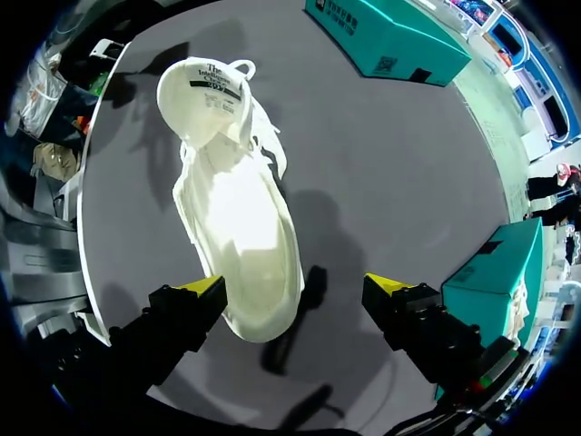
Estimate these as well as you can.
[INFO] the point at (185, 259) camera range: 21.3 centimetres
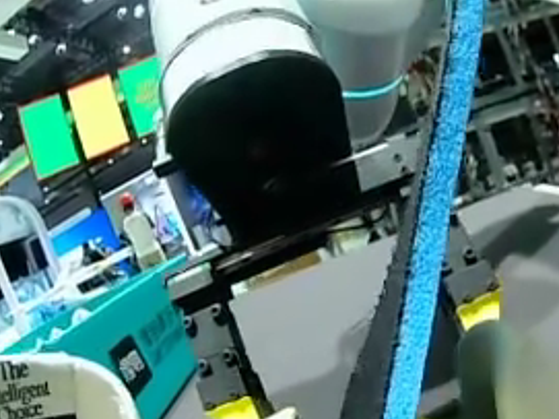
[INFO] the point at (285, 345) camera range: 51.3 centimetres
